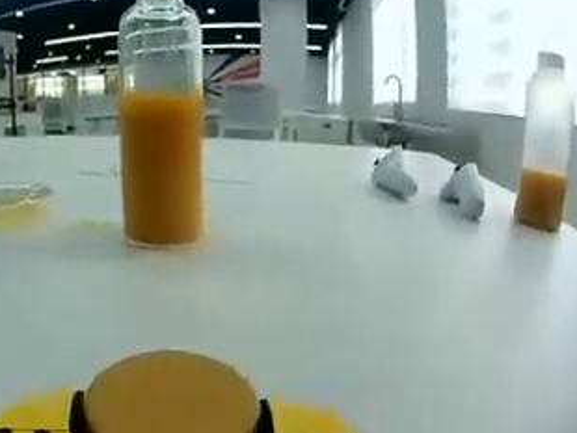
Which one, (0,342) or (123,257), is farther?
(123,257)

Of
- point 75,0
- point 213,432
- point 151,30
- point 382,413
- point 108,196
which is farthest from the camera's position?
point 75,0

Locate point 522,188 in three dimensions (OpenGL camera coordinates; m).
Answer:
(0.303, 0.032, -0.440)

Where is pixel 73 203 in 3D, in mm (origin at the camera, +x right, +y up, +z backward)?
(-230, 14, -381)

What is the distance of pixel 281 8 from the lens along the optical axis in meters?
5.008

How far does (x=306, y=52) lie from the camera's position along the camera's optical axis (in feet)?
16.940

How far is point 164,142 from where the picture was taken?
263 millimetres

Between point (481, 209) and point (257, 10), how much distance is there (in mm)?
5561

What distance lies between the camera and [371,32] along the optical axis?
3948 millimetres

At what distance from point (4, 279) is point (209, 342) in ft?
0.473

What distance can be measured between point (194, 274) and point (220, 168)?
0.405 m

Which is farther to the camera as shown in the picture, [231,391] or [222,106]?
[222,106]

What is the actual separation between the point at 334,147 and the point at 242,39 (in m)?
4.809

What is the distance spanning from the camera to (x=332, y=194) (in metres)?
0.501

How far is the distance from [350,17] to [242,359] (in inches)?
221.77

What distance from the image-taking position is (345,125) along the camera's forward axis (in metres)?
2.927

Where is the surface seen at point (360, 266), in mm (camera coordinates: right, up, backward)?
(52, -35, -281)

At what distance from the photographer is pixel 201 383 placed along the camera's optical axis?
3.70 inches

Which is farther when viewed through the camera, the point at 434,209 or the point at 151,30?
the point at 434,209

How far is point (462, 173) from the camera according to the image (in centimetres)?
50.5

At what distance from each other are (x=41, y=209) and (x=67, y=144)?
0.685 metres

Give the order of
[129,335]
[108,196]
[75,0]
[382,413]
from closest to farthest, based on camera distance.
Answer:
[382,413]
[129,335]
[108,196]
[75,0]

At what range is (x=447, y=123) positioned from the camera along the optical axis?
6.303ft
